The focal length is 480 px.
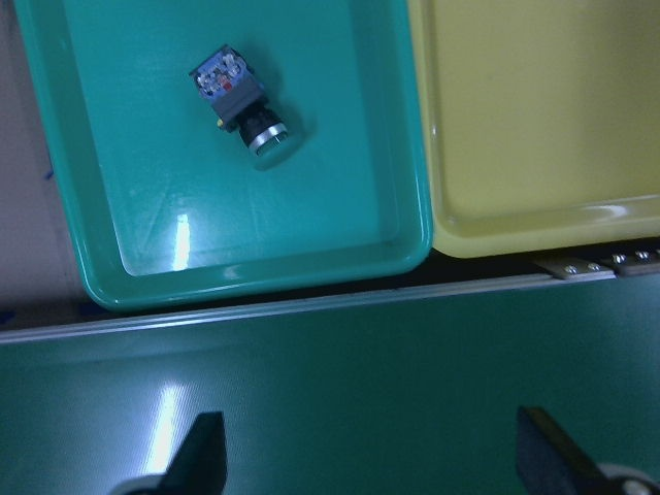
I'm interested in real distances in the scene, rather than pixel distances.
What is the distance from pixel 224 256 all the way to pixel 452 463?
8.43 inches

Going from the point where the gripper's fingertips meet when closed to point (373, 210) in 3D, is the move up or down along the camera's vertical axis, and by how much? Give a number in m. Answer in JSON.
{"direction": "up", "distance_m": 0.084}

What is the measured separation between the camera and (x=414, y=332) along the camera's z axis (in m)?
0.30

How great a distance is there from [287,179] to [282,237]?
0.140 feet

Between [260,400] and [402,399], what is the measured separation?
92 millimetres

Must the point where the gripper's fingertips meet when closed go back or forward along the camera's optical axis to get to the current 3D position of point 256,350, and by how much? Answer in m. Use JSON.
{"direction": "forward", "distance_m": 0.145}

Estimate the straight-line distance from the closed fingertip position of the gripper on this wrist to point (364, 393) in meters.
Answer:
0.15

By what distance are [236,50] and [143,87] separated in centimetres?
7.0

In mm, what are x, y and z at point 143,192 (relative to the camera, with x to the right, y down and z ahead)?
(-137, -40, 349)

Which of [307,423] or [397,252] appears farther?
[397,252]

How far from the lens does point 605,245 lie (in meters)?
0.34

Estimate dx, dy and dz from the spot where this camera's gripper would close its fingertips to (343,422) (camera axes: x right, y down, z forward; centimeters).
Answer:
(-0.4, 5.7, 15.4)

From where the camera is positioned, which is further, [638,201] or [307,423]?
[638,201]

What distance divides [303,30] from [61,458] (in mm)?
330

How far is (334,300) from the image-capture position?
307mm

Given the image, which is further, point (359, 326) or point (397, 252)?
point (397, 252)

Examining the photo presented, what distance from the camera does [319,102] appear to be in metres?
0.34

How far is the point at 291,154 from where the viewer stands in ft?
1.11

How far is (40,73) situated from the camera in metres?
0.31

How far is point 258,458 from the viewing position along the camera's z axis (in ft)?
1.04

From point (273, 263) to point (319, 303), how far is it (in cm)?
6.4

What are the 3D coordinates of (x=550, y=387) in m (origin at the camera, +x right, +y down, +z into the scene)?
(0.141, 0.090, 0.309)

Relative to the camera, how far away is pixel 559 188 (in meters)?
0.35

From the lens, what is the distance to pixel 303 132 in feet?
1.11

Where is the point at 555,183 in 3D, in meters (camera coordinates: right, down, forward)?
(0.163, -0.047, 0.349)
